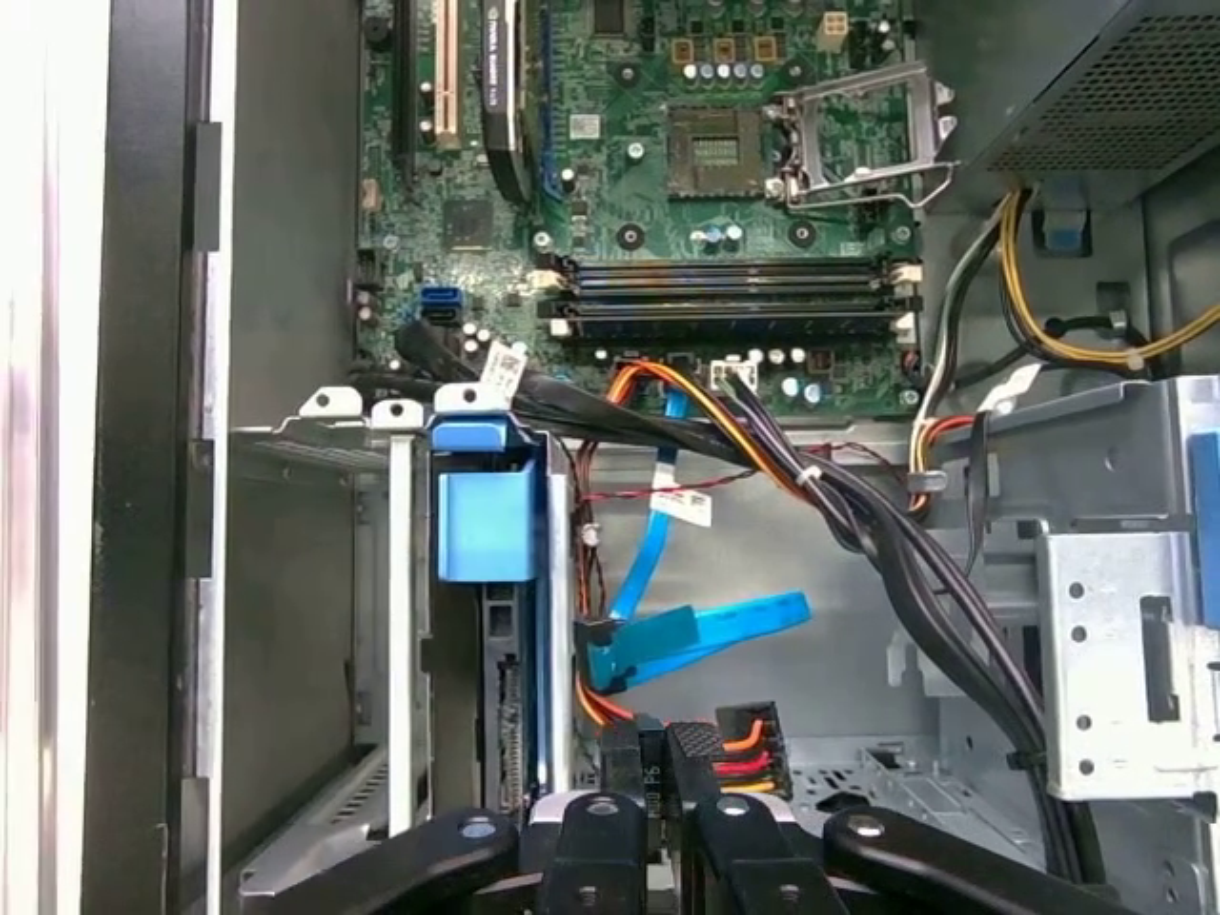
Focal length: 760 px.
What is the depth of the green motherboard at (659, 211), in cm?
33.3
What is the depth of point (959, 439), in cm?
28.0
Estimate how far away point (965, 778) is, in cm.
29.6
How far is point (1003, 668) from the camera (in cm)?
21.2
